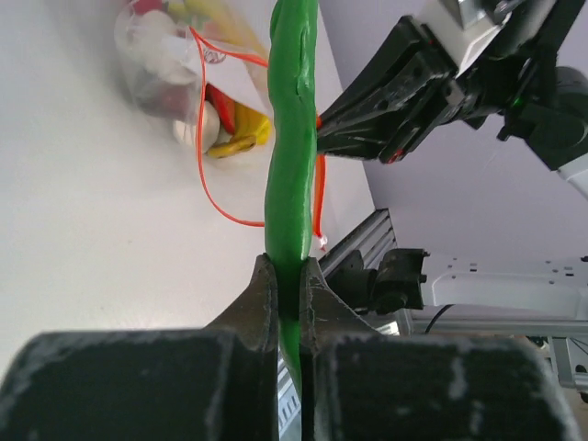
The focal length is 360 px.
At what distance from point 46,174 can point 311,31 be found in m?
0.242

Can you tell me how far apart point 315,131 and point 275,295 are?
6.5 cm

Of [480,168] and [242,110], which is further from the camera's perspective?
[480,168]

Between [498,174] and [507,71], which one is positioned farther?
[498,174]

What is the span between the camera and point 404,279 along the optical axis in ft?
1.630

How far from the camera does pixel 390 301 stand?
1.679 feet

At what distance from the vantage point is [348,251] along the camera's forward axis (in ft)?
2.140

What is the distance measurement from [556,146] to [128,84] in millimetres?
388

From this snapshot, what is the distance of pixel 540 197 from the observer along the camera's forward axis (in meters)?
0.682

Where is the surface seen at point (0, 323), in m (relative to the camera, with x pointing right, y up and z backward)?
(-0.197, -0.068, -0.236)

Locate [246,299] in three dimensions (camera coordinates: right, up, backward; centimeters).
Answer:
(-1.4, -2.1, -9.7)

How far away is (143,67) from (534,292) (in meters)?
0.499

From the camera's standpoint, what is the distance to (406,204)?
0.822 metres

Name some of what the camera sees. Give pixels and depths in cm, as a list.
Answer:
- yellow banana (243, 129): 42.0 cm

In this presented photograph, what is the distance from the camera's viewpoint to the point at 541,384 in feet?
0.102

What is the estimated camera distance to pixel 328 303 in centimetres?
9.4

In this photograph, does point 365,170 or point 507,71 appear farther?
point 365,170

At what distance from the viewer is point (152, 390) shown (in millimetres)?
31
